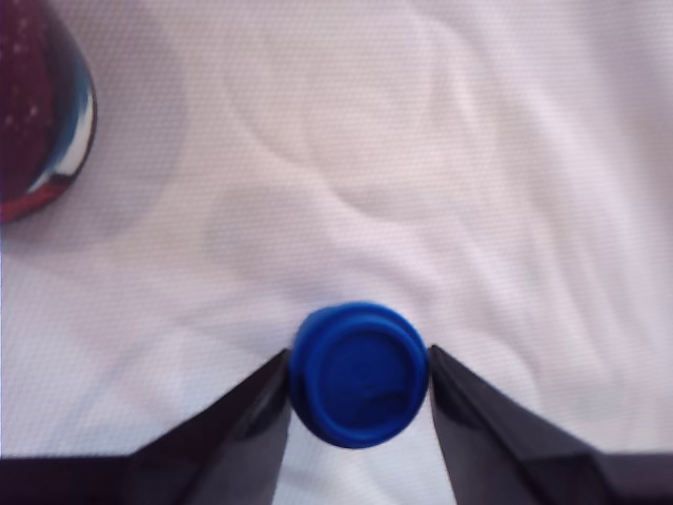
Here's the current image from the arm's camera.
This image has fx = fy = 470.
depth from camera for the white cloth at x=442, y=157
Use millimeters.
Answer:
Approximately 177 mm
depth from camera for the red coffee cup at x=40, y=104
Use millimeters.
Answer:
Approximately 99 mm
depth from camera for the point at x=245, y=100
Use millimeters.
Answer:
Approximately 159 mm
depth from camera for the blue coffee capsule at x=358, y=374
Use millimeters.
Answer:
Approximately 108 mm
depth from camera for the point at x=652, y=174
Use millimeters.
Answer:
Approximately 196 mm
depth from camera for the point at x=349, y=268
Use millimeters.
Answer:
Approximately 173 mm
